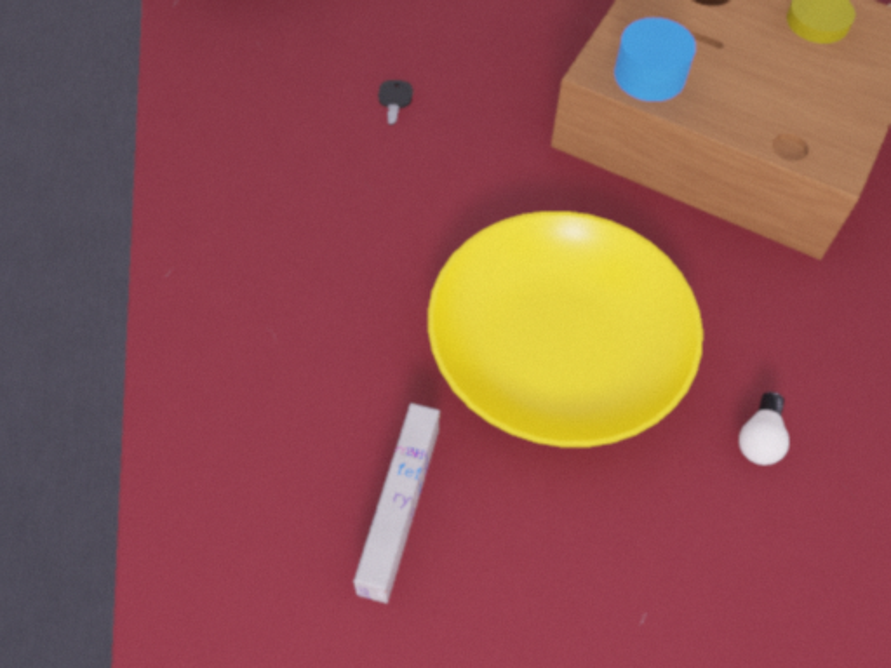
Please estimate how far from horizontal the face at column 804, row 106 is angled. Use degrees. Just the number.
0
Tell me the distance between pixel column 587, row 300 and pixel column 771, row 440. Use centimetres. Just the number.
15
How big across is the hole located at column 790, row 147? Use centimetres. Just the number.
2
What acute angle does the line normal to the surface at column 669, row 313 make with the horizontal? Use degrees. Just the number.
48
